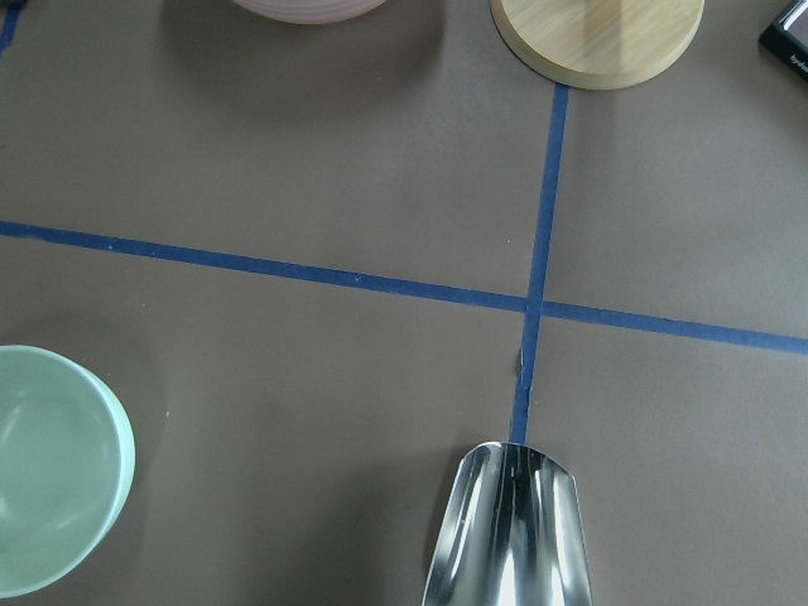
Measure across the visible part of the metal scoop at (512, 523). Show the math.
Actual size: about 8.4 cm
Endpoints: (442, 523), (580, 523)
Size in the image = 580 - 442 = 138 px
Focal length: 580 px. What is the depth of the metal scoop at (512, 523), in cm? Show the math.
Distance = focal length * actual size / size in the image = 580 * 8.4 / 138 = 35.3 cm
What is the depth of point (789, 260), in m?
0.39
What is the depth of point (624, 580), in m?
0.36
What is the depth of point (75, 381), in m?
0.36
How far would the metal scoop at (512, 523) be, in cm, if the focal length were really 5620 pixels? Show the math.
Distance = focal length * actual size / size in the image = 5620 * 8.4 / 138 = 342.1 cm
